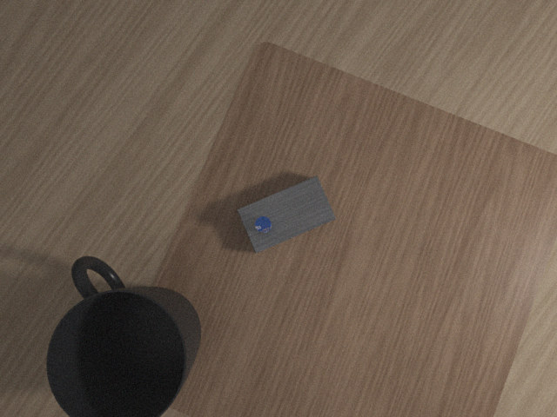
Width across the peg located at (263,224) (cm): 1.3 cm
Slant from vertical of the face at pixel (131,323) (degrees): 90 degrees
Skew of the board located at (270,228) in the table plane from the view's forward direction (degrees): 67 degrees
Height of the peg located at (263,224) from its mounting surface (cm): 1.3 cm
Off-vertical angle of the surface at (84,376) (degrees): 4 degrees
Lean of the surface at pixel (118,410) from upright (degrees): 3 degrees
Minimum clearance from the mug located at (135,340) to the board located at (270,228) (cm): 6.8 cm
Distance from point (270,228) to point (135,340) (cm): 14.8 cm
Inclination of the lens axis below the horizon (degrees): 85 degrees
